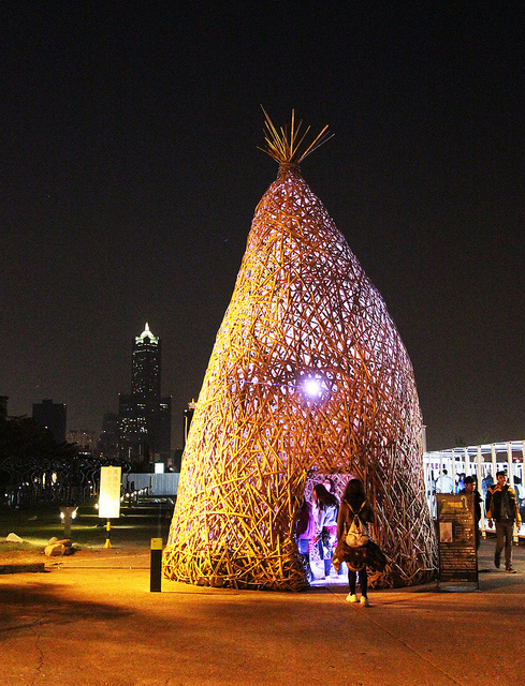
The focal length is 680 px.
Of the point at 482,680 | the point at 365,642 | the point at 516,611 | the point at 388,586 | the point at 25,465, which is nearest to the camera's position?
the point at 482,680

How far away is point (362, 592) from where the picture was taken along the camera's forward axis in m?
7.58

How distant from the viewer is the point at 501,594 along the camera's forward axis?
874 cm

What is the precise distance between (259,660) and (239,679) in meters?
0.50

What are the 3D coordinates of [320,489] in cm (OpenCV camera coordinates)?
(82, 207, 953)

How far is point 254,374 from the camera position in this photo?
9422 mm

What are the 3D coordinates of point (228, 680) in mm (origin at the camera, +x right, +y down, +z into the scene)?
(-250, 2460, 4926)

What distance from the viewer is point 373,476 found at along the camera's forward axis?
29.6 ft

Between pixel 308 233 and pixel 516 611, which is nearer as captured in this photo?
pixel 516 611

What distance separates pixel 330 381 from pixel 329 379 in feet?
0.07

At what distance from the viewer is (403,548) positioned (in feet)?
30.0

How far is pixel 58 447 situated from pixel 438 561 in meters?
49.2

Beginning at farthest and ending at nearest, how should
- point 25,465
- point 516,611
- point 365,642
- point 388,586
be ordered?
1. point 25,465
2. point 388,586
3. point 516,611
4. point 365,642

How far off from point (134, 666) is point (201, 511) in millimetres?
4062

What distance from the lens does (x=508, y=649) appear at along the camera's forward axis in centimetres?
582

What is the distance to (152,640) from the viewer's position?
6004 mm

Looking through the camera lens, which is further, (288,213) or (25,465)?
(25,465)

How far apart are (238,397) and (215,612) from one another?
3.06m

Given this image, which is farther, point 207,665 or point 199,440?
point 199,440

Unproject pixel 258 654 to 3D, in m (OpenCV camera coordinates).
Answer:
(-0.04, 2.59, 5.61)

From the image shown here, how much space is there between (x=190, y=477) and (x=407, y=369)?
142 inches

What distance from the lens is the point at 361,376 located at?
9383 millimetres

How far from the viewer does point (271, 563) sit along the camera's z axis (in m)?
8.80
